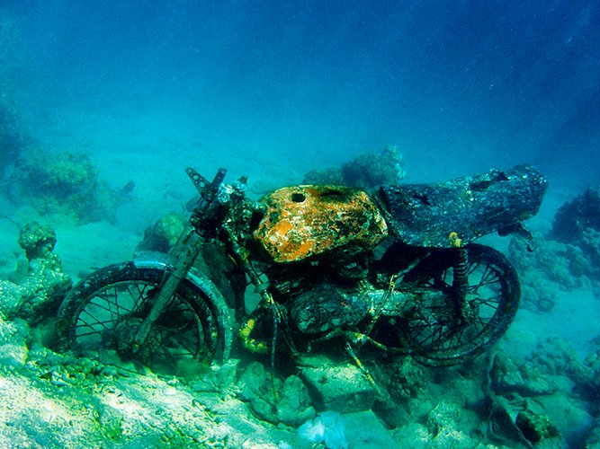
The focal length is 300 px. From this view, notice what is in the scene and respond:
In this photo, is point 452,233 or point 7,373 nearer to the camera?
point 7,373

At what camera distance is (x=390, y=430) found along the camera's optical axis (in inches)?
148

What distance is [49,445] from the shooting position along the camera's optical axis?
77.5 inches

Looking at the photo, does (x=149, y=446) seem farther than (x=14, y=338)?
No

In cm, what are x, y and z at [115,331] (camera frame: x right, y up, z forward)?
(-174, -102, 292)

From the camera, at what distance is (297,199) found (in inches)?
106

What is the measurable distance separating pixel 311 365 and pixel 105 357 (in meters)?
1.99

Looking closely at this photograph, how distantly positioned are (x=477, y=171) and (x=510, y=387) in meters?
31.4

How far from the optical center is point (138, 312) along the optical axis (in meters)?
3.04

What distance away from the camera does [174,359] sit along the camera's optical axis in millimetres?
3233

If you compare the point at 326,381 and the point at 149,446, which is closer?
the point at 149,446

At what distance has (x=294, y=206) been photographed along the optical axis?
2.59 m

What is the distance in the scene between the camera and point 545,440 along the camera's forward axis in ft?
12.3

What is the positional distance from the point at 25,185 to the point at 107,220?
334 centimetres

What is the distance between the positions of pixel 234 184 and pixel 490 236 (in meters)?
13.4

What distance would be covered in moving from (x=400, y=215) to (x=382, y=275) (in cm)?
70

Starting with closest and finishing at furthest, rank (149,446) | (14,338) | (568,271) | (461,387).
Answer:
(149,446)
(14,338)
(461,387)
(568,271)

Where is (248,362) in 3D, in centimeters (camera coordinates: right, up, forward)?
(-62, -169, 374)

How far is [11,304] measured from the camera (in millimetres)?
2980

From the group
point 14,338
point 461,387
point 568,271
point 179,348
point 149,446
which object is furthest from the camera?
point 568,271

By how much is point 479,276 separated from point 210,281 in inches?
332

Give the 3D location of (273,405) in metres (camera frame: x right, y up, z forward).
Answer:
(-0.28, -1.99, 3.33)

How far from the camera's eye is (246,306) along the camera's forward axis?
533cm
